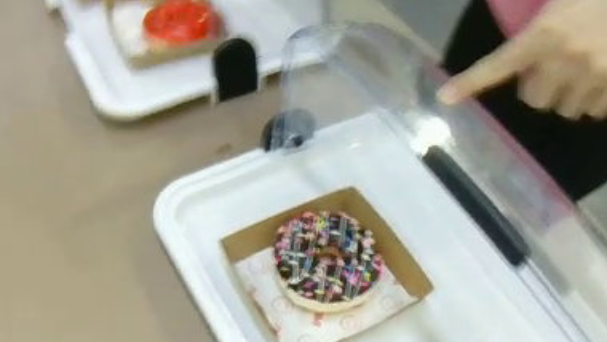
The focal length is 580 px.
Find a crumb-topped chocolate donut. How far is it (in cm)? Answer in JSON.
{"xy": [328, 262], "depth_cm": 48.4}
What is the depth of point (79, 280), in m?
0.489
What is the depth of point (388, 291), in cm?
51.4
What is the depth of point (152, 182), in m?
0.557
